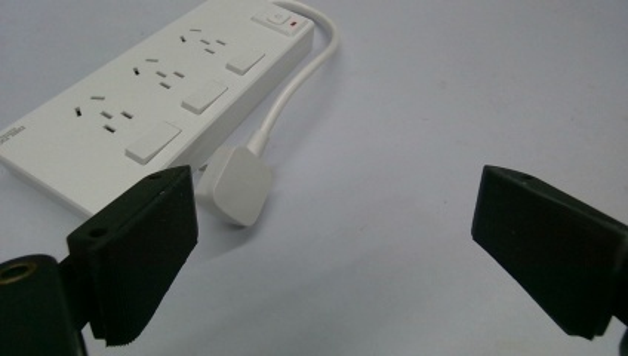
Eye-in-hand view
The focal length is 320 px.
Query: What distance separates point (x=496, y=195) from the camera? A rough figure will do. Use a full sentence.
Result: Looking through the camera, point (x=496, y=195) is about 90 millimetres away.
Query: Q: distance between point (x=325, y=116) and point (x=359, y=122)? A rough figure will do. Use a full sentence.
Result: Going straight from point (x=325, y=116) to point (x=359, y=122) covers 26 millimetres.
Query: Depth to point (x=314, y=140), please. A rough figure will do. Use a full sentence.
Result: Along the camera's viewing axis, point (x=314, y=140) is 225 millimetres out.
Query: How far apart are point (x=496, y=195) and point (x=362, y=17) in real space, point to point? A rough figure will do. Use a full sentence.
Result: Measured point to point, point (x=496, y=195) and point (x=362, y=17) are 285 millimetres apart.
